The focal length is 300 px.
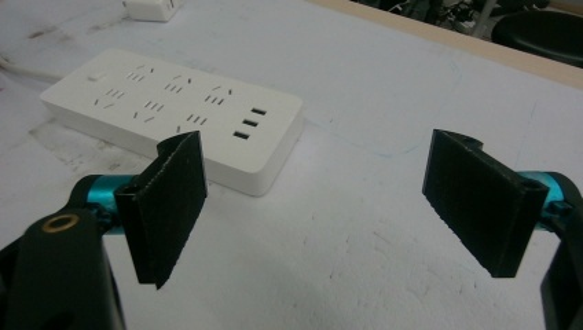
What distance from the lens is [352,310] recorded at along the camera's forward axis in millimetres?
172

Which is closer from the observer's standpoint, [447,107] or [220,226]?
[220,226]

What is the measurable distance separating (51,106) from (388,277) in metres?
0.297

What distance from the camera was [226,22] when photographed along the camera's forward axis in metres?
0.392

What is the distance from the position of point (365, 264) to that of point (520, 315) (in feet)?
0.293

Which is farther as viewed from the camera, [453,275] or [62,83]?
[62,83]

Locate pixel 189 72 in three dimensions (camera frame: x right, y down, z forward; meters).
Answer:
(-0.093, -0.084, 0.271)

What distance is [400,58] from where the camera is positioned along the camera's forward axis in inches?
13.11

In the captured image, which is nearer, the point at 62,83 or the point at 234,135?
the point at 234,135

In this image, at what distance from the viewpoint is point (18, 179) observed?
23.4cm

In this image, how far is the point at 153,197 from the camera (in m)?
0.075

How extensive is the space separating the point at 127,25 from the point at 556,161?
19.33 inches

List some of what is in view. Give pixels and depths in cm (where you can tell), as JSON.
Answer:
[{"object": "small white plug adapter", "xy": [151, 10]}, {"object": "white power strip", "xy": [173, 113], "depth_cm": 23.7}]

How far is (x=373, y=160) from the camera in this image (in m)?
0.242

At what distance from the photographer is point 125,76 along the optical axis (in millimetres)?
269

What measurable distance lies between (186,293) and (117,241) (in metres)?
0.064

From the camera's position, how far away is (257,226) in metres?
0.207

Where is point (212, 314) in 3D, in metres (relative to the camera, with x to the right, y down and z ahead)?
(-0.045, 0.087, 0.172)
